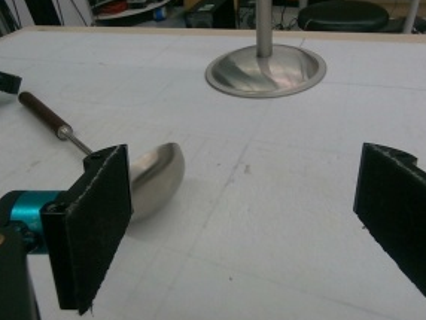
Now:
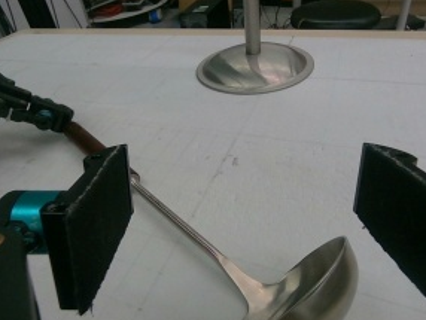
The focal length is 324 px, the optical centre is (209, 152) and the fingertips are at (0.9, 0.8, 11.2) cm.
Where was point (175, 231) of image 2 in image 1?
[186, 242]
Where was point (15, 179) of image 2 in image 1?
[20, 182]
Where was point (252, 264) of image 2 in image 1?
[267, 280]
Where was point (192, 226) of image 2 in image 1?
[204, 238]
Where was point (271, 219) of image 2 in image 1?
[286, 232]
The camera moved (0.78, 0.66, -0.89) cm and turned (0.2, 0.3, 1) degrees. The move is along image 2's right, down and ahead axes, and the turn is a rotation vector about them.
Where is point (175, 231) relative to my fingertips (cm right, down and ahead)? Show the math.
Match in image 1: (186, 242)
Lens distortion: small
With the camera's turn undone = (186, 242) rotated by (-0.2, -0.3, -1) degrees = (186, 244)
Shift in y = 244 - 231 = 13 px
Pixels from centre = 244 - 152 = 92 px
Depth = (focal length * move down - pixels from centre * move ahead) / shift = (324 * 0.66 - 92 * (-0.89)) / 13 = (213.84 - (-81.88)) / 13 = 295.72 / 13 = 22.7 cm
Right of the camera = (x - centre x) * depth / focal length = (175 - 209) * 22.7 / 324 = -2.4 cm
Down from the camera = (y - centre y) * depth / focal length = (231 - 152) * 22.7 / 324 = 5.5 cm
Offset = (right, down, depth) - fingertips = (-2.4, 5.5, 22.7) - (0.9, 0.8, 11.2) = (-3.3, 4.7, 11.5) cm
Is that point where the fingertips would close? no
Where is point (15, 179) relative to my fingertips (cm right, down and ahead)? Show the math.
Match in image 1: (20, 182)
Lens distortion: small
With the camera's turn undone = (20, 182) rotated by (-0.2, -0.3, -1) degrees = (18, 187)
Shift in y = 187 - 179 = 8 px, too small to triangulate
Depth by eye ≈ 29.3 cm
Right of the camera ≈ -17.7 cm
Down from the camera ≈ 2.5 cm
Offset = (right, down, depth) - fingertips = (-17.7, 2.5, 29.3) - (0.9, 0.8, 11.2) = (-18.6, 1.7, 18.1) cm
Is that point where the fingertips would close? no
